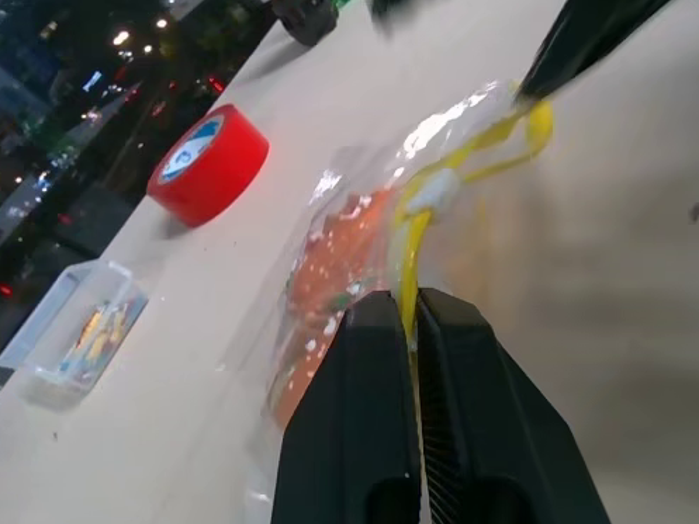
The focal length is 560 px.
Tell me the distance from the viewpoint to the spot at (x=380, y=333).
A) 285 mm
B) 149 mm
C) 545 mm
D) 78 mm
D) 78 mm
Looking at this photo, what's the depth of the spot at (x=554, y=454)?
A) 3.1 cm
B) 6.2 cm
B) 6.2 cm
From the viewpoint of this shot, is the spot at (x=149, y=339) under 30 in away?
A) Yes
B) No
A) Yes
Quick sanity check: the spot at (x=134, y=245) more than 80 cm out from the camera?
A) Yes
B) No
B) No
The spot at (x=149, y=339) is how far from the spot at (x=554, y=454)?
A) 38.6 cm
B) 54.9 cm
A) 38.6 cm
